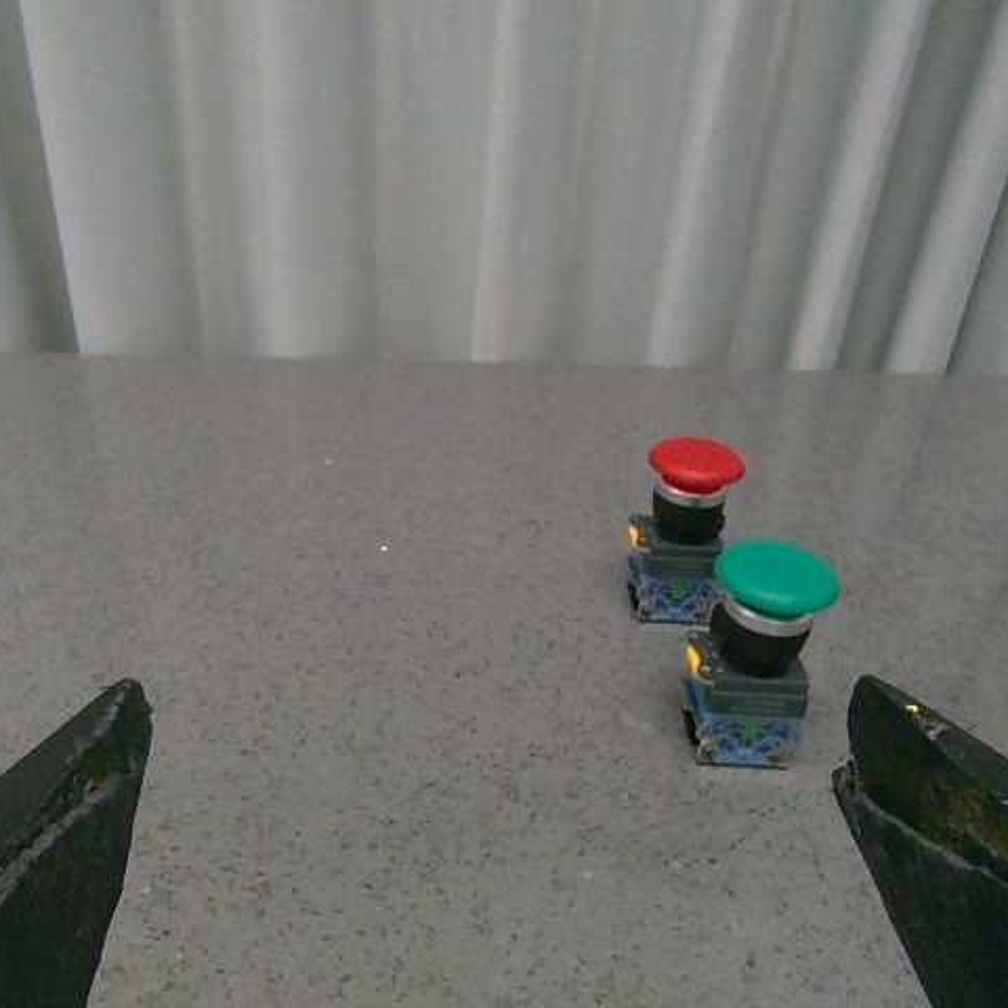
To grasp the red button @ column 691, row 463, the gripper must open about 3.5 centimetres.
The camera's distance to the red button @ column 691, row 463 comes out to 33.8 centimetres.
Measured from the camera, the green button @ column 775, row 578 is 25.7 centimetres away.
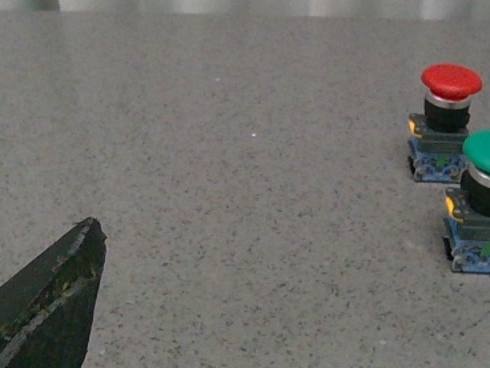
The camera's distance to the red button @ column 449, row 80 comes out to 34.1 centimetres.
